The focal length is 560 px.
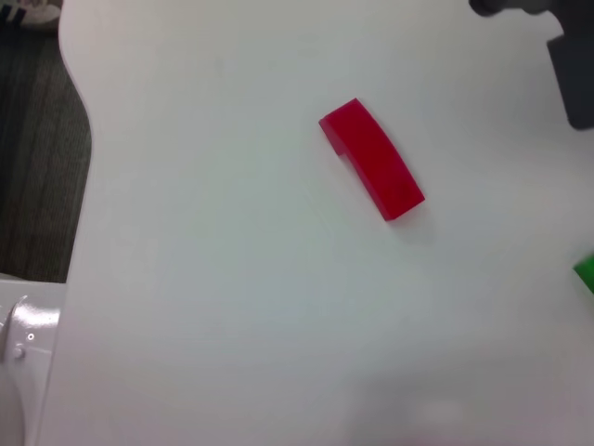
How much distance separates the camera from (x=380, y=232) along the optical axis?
0.21 metres

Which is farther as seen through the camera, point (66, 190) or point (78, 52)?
point (66, 190)

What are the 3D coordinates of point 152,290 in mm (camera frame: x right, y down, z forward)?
(-54, 23, 205)

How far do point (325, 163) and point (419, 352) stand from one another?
8.0 centimetres

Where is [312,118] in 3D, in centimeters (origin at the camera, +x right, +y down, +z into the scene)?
(0.4, -4.4, 22.8)

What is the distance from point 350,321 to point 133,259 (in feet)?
0.27

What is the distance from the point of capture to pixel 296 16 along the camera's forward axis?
0.794 feet

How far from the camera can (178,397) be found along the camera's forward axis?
0.19 m

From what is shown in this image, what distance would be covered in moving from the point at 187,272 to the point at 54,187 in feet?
2.89

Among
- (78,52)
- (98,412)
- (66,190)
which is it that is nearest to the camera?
(98,412)

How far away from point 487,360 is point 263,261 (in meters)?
0.09

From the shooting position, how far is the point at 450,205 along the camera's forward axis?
218 mm

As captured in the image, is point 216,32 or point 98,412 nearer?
point 98,412

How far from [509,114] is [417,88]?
39 millimetres

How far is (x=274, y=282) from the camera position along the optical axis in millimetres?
207

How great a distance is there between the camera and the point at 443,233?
0.705 ft

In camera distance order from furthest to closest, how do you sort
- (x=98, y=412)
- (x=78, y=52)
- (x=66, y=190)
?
(x=66, y=190)
(x=78, y=52)
(x=98, y=412)

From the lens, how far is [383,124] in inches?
8.98

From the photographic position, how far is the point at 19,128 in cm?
102.3

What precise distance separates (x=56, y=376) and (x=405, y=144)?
15.5 centimetres

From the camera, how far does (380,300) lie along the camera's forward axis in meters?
0.21

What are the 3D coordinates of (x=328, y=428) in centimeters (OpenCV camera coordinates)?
(0.9, 6.9, 19.3)
